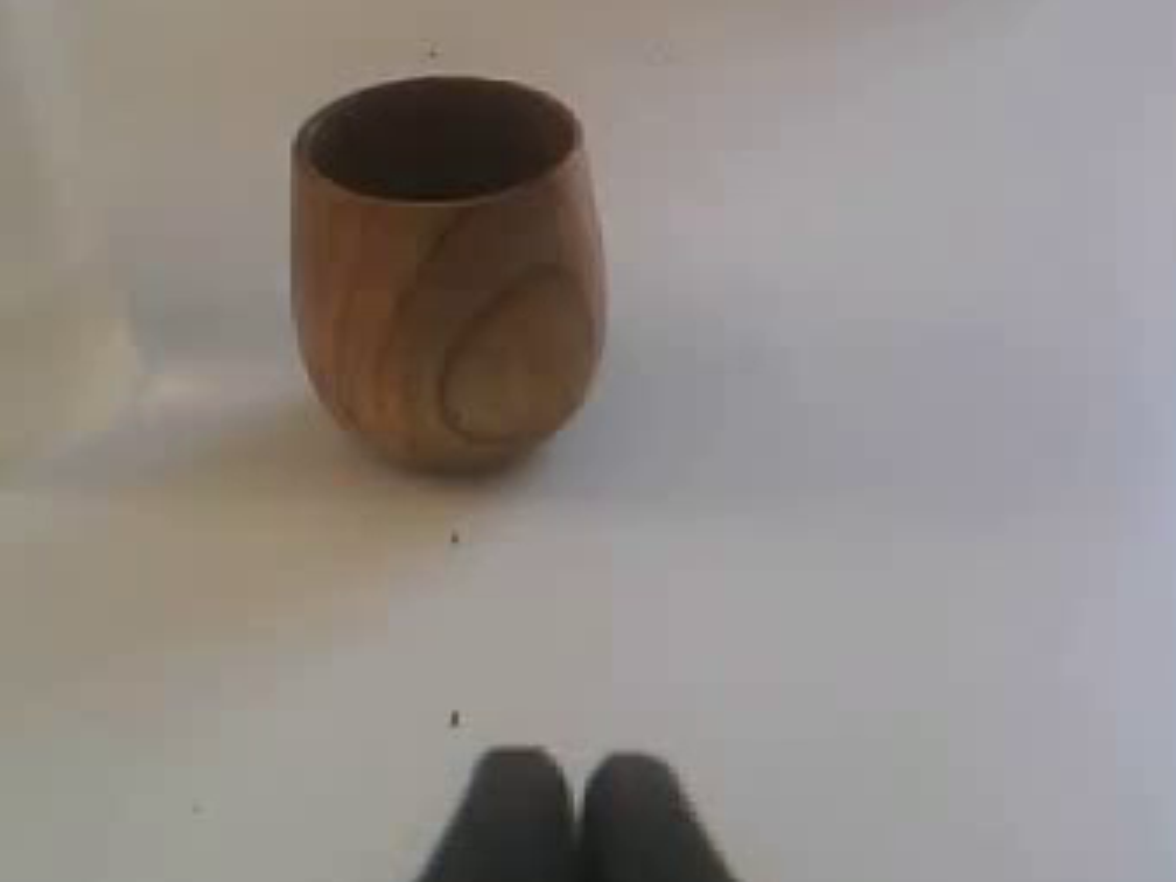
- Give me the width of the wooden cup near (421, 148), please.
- Best guess: 7.9 cm.
